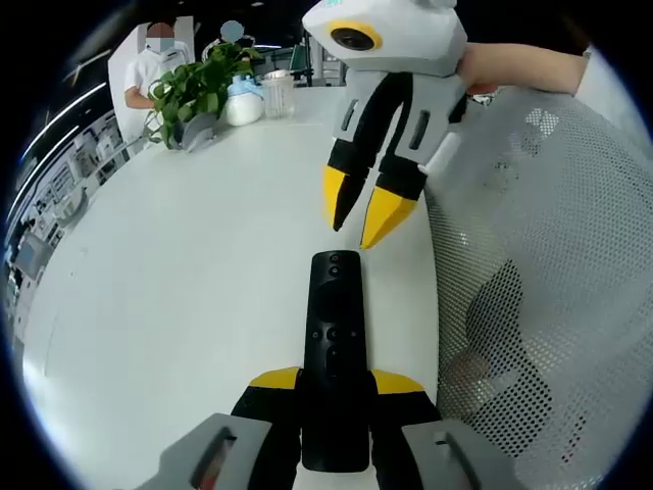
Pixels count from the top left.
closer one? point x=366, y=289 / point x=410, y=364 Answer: point x=410, y=364
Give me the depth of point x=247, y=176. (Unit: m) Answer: about 0.28 m
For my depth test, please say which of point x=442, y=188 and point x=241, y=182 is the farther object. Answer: point x=241, y=182
